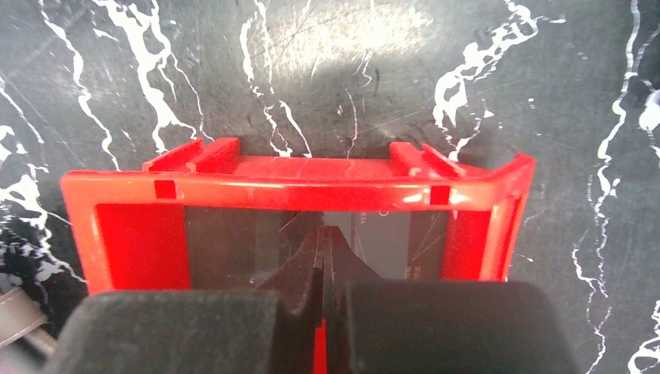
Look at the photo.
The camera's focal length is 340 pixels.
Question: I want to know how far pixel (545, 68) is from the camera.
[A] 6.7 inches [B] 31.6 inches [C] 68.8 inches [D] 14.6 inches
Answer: A

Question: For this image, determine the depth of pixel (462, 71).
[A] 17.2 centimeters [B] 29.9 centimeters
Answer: A

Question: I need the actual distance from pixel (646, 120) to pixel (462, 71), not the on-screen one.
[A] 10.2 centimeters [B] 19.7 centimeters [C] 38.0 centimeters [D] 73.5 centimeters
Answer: A

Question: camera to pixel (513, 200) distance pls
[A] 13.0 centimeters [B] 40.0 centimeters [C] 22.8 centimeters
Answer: A

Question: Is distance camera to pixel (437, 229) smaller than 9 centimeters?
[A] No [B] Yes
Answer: A

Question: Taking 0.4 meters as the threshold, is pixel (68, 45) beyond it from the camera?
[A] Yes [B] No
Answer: B

